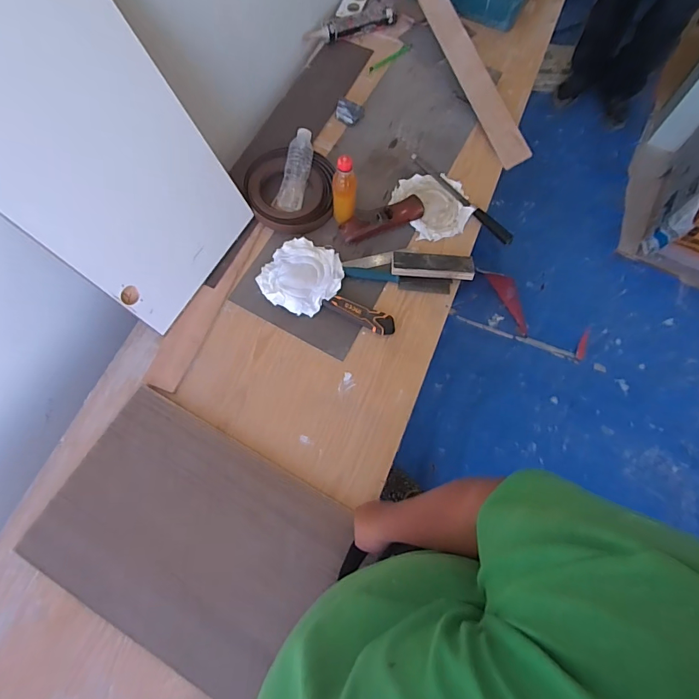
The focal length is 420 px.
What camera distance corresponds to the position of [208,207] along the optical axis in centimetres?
84.8

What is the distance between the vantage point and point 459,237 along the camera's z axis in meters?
0.97

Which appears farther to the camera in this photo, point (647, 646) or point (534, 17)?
point (534, 17)

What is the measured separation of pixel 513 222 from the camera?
5.618 feet

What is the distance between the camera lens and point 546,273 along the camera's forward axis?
1612 millimetres

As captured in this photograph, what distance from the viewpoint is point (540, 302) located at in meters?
1.56

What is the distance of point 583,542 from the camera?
0.20 m

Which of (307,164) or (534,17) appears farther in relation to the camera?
(534,17)

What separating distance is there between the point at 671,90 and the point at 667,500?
185.5cm

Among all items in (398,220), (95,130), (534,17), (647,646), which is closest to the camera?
(647,646)

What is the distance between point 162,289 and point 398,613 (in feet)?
2.40

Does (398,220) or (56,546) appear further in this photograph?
(398,220)

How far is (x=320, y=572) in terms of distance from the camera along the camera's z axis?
0.71m

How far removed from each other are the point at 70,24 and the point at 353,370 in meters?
0.68

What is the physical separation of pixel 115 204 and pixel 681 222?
1699mm

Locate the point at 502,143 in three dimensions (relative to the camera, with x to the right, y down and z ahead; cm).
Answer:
(37.5, -50.7, 103.9)

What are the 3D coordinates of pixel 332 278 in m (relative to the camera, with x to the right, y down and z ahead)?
(-0.035, -0.152, 0.901)

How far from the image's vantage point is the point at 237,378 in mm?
853

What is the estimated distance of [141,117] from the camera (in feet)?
2.27

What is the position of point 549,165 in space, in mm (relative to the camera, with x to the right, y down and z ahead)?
(846, -776, 1791)

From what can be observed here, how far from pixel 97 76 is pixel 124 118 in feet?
0.20

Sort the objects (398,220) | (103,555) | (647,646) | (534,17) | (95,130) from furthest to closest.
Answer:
(534,17) → (398,220) → (103,555) → (95,130) → (647,646)

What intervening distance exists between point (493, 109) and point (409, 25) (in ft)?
1.33
